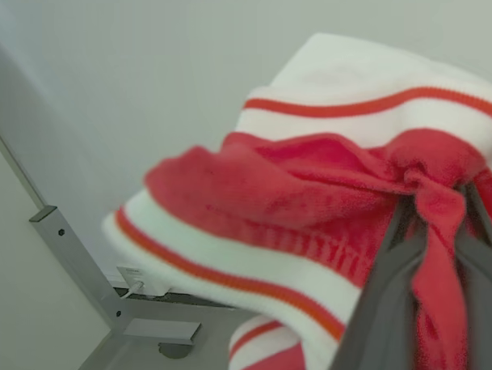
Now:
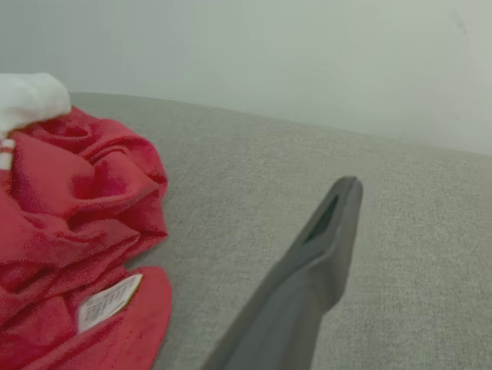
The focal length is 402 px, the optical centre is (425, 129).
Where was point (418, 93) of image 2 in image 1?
out of view
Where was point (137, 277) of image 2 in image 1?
out of view
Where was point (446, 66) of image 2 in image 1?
out of view
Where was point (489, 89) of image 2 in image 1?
out of view
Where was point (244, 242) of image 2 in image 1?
out of view
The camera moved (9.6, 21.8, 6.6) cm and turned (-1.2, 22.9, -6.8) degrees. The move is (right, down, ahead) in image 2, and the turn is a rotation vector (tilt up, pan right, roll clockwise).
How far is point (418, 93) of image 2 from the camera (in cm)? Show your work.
Same point in image 1: out of view, so can't triangulate
Depth: about 61.2 cm
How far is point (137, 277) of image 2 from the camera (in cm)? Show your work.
Same point in image 1: out of view, so can't triangulate
Depth: about 16.3 cm
